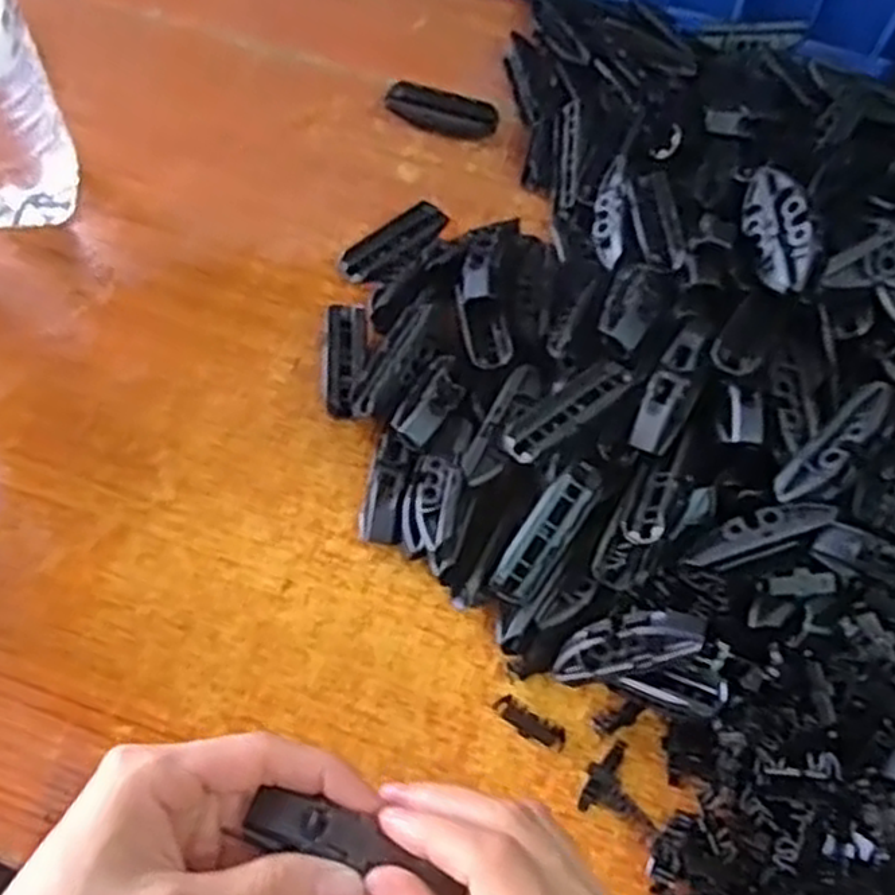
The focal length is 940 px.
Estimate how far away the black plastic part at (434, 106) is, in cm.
59.1
